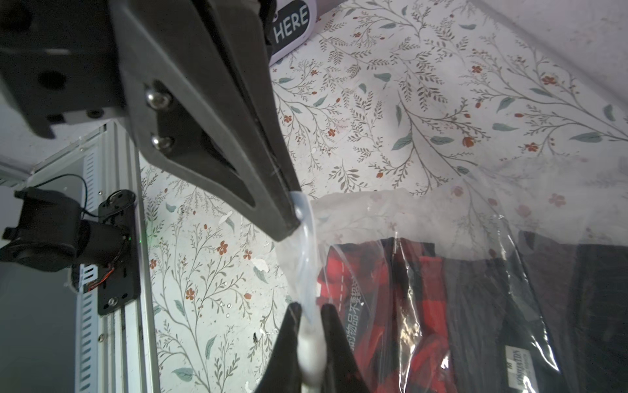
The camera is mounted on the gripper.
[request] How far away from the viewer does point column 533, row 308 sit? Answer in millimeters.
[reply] 241mm.
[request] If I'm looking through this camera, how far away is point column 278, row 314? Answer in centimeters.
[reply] 29.9cm.
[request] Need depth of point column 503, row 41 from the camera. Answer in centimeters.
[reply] 36.3cm.
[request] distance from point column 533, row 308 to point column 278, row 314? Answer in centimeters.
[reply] 29.8cm.
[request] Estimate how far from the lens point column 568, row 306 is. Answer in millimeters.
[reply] 235mm.
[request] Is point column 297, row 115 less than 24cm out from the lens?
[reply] No.
